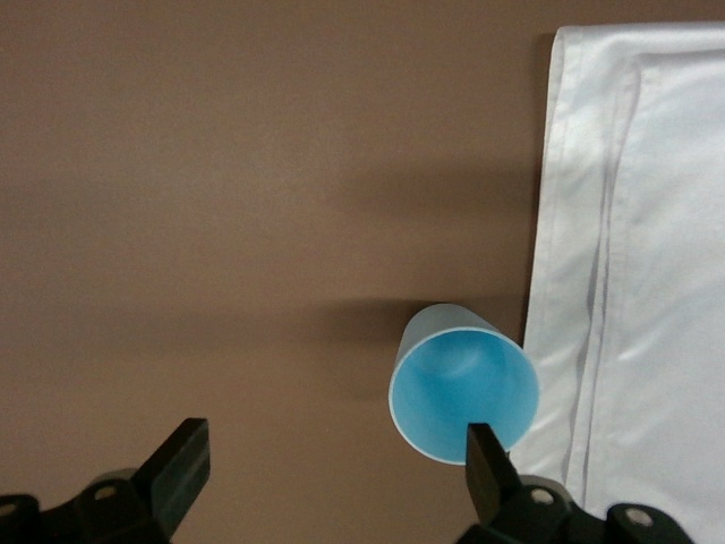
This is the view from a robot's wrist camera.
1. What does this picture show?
A robot gripper's two black fingers reach over a brown surface where a cup with a blue inside sits beside a folded white cloth.
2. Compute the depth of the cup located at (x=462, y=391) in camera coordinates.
roughly 11.5 in
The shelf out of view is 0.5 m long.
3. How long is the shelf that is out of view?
0.5 m
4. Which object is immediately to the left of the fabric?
The cup is next to the fabric, on its left.
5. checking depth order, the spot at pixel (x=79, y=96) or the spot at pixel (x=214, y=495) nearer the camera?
the spot at pixel (x=79, y=96)
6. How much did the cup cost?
Can't tell from the photo.
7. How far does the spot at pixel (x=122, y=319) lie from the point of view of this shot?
roughly 12.2 in
